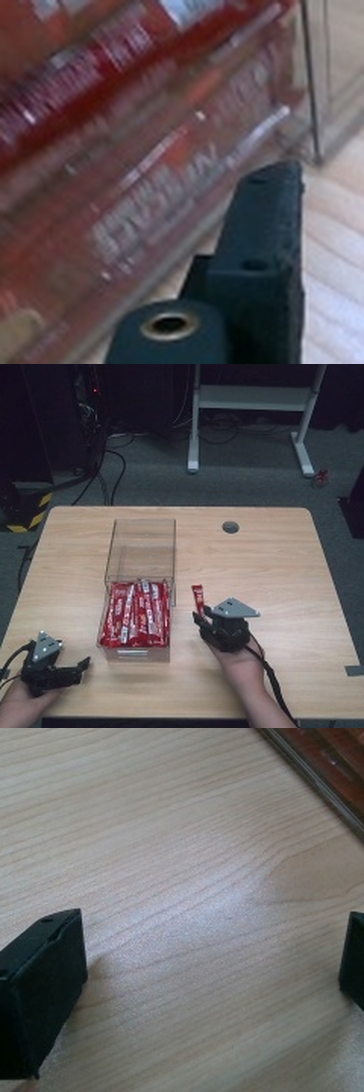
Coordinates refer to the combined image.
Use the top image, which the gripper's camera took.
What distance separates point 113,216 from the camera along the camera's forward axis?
0.156 meters

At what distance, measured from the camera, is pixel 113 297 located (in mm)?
169

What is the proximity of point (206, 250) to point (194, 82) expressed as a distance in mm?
52

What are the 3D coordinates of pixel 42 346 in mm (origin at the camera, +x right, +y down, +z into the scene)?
(-30, 36, 157)

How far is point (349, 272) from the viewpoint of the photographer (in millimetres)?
172

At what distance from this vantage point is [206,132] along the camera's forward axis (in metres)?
0.167

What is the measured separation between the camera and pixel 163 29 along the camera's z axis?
143mm

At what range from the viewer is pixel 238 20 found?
0.517ft

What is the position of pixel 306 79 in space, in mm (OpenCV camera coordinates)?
(34, -28, 180)

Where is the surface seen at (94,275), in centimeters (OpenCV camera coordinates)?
(-1.9, 2.1, 16.0)

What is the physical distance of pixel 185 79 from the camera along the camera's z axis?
6.03 inches

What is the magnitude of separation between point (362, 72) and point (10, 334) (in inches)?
5.29

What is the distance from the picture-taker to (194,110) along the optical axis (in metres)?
0.160

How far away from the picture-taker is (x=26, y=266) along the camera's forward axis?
14.4 cm

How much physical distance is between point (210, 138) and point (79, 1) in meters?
0.054
